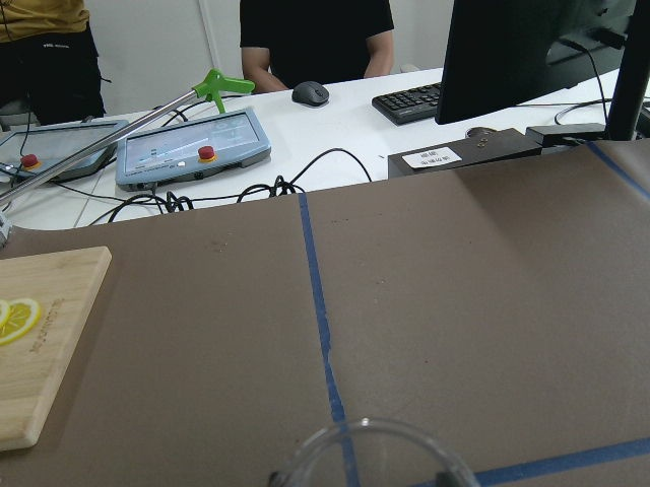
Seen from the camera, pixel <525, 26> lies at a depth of 62.0 centimeters.
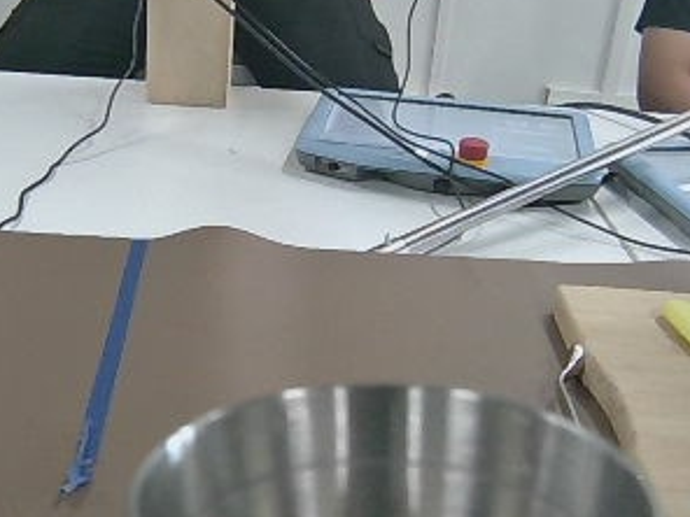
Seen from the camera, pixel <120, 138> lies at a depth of 111.4 centimeters.
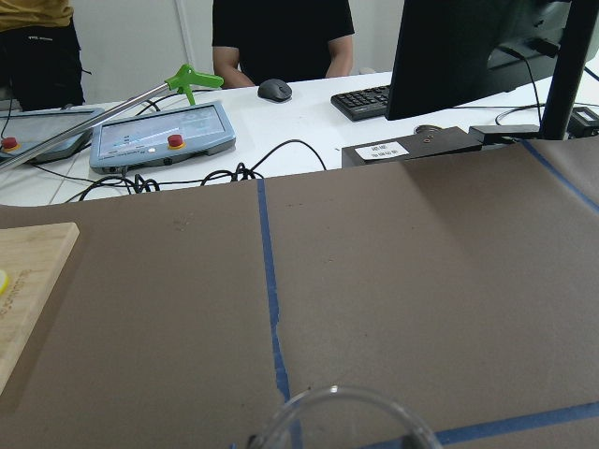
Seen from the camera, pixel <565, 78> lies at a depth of 66.5 centimeters.
